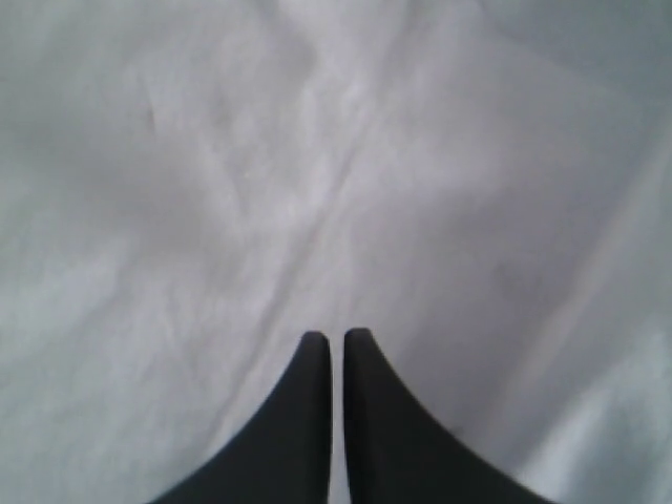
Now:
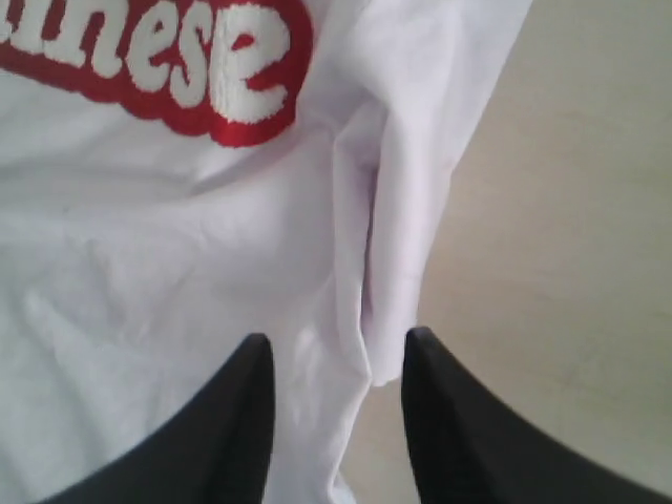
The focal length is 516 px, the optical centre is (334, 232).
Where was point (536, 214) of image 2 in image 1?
out of view
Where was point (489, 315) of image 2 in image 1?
out of view
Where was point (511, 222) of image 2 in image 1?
out of view
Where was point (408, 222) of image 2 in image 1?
out of view
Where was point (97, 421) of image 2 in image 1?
[100, 208]
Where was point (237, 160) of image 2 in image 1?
out of view
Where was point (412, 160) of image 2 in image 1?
out of view
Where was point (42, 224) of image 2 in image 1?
out of view
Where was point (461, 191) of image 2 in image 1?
out of view
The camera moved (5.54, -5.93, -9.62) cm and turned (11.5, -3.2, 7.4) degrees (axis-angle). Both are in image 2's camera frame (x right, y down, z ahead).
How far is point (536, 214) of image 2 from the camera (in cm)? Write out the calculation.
Same point in image 1: out of view, so can't triangulate
Estimated depth ≈ 20.4 cm
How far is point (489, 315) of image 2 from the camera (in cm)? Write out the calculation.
Same point in image 1: out of view, so can't triangulate
Estimated depth ≈ 20.7 cm
